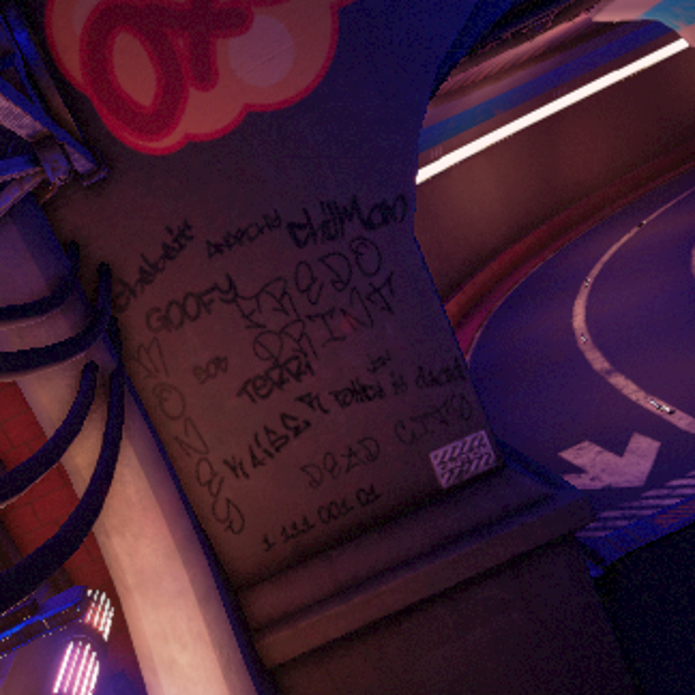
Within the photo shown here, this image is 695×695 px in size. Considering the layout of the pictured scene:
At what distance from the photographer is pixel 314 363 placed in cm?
999

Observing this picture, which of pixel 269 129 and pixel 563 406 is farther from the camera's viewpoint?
pixel 563 406

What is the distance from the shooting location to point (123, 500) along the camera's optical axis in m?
7.86

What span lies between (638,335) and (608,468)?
386 inches

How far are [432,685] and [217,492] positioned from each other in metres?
4.52

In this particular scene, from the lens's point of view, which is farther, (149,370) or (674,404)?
(674,404)

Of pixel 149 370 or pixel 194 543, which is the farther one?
pixel 149 370

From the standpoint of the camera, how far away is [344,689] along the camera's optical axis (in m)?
10.3

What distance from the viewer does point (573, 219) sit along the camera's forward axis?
170ft

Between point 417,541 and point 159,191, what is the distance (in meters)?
6.28

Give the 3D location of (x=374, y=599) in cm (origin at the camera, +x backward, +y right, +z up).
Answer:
(-991, 34, -369)

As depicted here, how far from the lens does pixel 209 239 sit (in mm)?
9454

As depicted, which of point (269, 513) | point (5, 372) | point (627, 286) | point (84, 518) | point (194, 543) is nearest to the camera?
point (5, 372)

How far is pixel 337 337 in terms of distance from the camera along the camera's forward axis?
1001 cm

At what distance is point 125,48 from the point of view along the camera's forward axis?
29.3 ft

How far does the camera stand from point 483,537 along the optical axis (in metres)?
10.2

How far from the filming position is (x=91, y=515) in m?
4.60

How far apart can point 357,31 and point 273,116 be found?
60.6 inches

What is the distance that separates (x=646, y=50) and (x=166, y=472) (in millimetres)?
56891

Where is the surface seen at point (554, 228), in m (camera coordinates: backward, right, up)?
(-50.51, 13.68, 7.92)

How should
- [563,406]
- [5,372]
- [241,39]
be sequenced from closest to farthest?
[5,372]
[241,39]
[563,406]

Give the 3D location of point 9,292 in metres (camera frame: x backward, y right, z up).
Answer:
(-7.44, -3.89, 0.62)

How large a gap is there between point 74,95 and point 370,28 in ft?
13.1
